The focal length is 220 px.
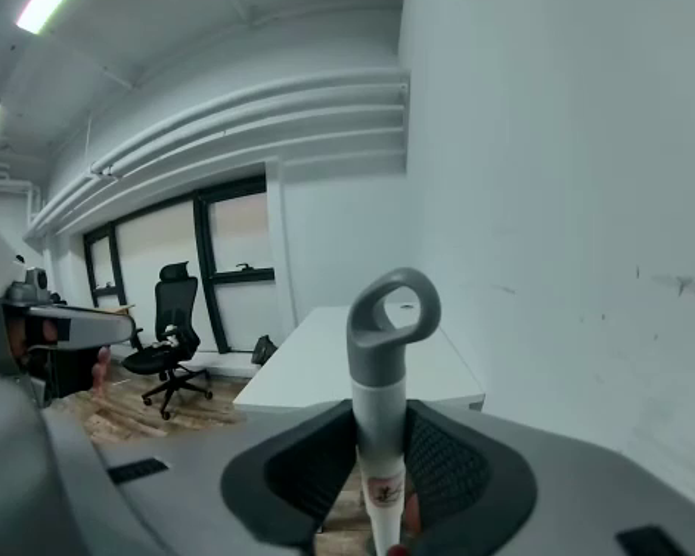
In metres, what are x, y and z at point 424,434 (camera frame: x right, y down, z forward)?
(0.030, 0.065, 0.077)

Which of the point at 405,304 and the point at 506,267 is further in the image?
the point at 405,304

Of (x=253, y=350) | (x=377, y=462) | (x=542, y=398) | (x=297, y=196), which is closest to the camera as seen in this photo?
(x=377, y=462)

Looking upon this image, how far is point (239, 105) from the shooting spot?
3.832 feet

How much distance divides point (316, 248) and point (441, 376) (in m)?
1.419

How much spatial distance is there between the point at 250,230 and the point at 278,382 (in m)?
1.874

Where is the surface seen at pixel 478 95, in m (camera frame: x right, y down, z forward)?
(0.268, -0.404, 0.356)

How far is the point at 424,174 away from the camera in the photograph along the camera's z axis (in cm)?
95.4

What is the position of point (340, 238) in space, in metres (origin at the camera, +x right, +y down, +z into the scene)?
(-0.059, -0.306, 1.709)

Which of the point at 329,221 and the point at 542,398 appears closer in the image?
the point at 542,398

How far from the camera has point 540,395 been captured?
22.8 centimetres

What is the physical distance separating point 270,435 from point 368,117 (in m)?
1.908

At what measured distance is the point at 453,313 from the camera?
2.104ft

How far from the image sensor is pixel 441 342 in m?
0.679

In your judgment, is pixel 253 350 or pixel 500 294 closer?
pixel 500 294

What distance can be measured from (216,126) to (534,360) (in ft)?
6.715

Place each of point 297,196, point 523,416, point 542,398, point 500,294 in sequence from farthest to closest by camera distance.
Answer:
1. point 297,196
2. point 500,294
3. point 523,416
4. point 542,398

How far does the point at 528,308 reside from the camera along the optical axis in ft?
0.899

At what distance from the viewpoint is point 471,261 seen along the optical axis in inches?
19.64

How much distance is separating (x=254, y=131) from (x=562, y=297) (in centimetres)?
208.5

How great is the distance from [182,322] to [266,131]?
176.9cm

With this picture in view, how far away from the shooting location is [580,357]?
166 mm

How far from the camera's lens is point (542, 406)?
22.1 cm
